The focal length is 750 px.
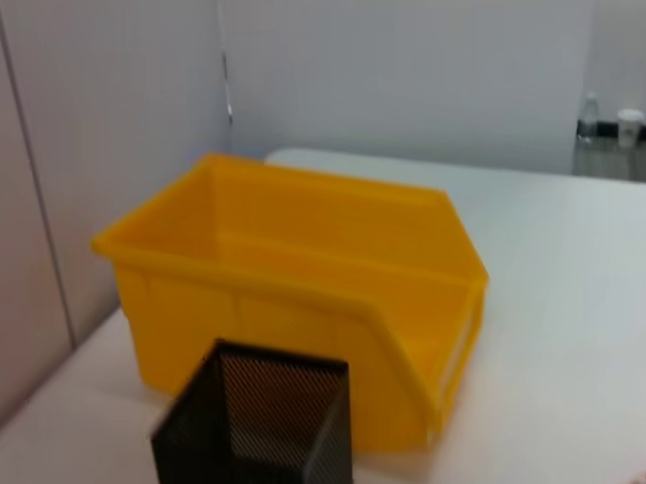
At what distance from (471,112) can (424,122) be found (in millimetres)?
54

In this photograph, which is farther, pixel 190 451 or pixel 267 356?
pixel 267 356

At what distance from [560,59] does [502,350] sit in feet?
1.25

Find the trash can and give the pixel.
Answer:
(308,284)

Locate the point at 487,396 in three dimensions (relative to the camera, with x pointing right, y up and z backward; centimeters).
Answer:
(11.0, -10.4, -50.5)

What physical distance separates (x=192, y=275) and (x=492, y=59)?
1.632 feet

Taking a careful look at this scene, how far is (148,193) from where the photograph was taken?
69.3 centimetres

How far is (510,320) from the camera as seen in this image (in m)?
0.58

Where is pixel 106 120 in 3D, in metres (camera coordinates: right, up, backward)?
(-0.172, 0.097, -0.603)

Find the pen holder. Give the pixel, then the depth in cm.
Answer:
(258, 437), 40.8 cm

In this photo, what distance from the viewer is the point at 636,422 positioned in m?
0.48

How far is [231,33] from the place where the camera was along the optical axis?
855 millimetres

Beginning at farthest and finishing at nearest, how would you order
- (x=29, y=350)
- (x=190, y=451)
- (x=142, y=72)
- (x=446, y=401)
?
(x=142, y=72) → (x=29, y=350) → (x=446, y=401) → (x=190, y=451)

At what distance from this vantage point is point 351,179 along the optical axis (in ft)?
1.71

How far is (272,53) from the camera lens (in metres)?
0.85

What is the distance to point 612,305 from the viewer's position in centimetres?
58.9

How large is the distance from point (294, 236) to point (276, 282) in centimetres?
14.4

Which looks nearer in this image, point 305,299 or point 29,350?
point 305,299

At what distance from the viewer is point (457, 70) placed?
815 millimetres
